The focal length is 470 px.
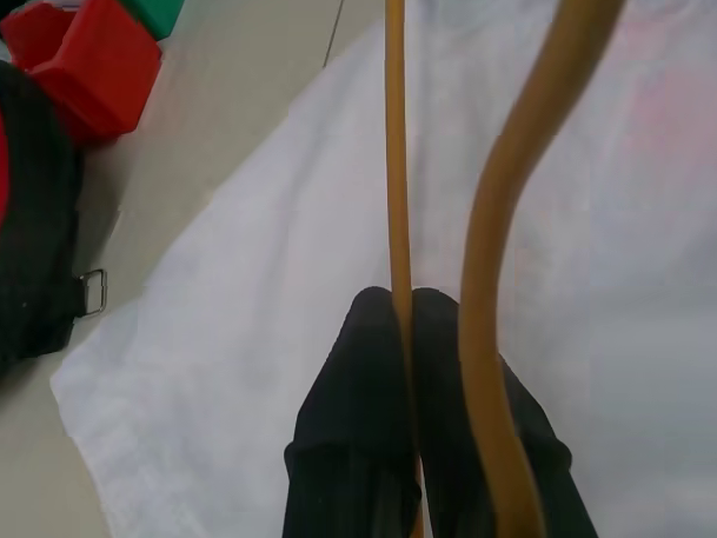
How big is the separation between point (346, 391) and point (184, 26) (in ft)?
1.512

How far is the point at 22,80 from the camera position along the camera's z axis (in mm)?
290

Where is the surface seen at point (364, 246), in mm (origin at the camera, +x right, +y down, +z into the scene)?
(3, -10, 206)

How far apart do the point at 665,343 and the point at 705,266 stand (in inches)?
1.24

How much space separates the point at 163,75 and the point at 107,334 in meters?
0.256

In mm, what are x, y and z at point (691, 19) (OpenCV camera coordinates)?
(138, -104, 188)

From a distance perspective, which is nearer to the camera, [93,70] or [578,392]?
[578,392]

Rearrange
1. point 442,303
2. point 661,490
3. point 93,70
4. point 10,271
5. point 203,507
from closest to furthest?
point 442,303 → point 661,490 → point 203,507 → point 10,271 → point 93,70

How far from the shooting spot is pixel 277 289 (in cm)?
21.8

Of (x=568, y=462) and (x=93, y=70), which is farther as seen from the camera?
(x=93, y=70)

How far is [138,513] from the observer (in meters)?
0.200

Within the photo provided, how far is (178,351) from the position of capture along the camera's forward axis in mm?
225

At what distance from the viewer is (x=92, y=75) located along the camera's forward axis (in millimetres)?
343

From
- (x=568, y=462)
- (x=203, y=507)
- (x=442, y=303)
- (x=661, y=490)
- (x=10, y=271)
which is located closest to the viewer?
(x=568, y=462)

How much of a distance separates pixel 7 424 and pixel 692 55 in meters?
0.411

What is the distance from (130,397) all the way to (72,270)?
0.128m

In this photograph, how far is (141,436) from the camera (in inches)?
8.36

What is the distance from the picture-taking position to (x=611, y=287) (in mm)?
160

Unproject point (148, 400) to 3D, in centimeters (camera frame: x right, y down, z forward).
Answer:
(-9.9, 6.3, 21.9)

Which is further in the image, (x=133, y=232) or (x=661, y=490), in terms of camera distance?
(x=133, y=232)

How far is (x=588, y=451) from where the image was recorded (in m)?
0.140

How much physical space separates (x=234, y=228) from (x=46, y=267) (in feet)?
0.421

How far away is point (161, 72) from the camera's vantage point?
1.324 feet
